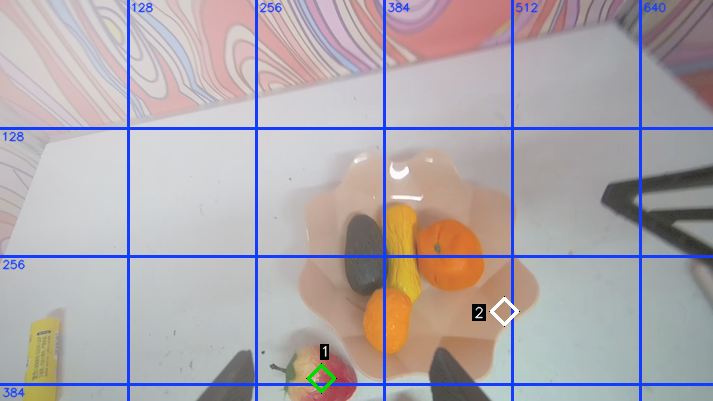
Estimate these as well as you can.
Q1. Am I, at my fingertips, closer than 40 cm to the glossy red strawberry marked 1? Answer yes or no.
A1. yes

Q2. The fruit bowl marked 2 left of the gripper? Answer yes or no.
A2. no

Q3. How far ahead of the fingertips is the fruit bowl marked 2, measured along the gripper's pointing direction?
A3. around 14.0 cm

